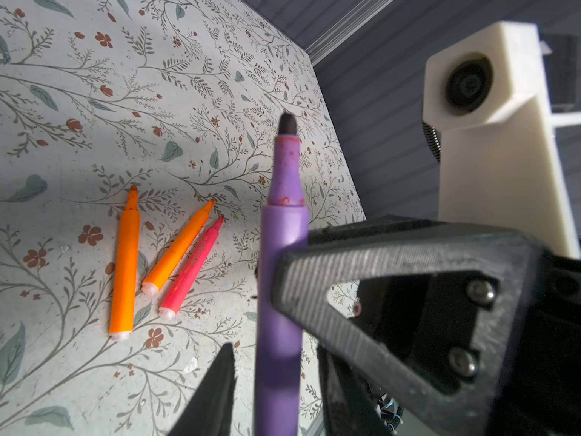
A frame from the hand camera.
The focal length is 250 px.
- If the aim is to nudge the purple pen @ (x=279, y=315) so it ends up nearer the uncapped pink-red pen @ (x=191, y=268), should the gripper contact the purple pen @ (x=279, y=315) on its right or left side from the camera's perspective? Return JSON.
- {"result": "right"}
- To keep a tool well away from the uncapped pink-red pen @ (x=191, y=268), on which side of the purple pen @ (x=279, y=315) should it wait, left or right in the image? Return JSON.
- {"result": "right"}
